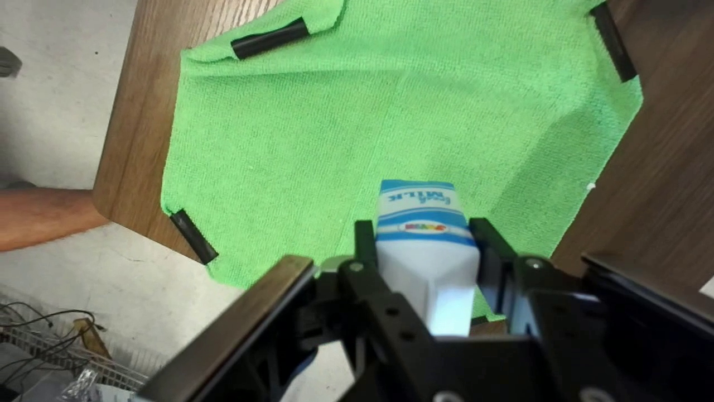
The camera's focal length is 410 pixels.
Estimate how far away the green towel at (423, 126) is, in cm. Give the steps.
True span: about 31.9 cm
Endpoints: (168, 154), (640, 103)
Span in the image = sqrt((640 - 168)^2 + (154 - 103)^2) = 475 px
Distance = focal length * true span / span in the image = 410 * 31.9 / 475 = 27.5 cm
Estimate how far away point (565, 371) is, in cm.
7.4
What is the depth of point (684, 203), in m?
0.272
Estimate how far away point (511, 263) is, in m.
0.132
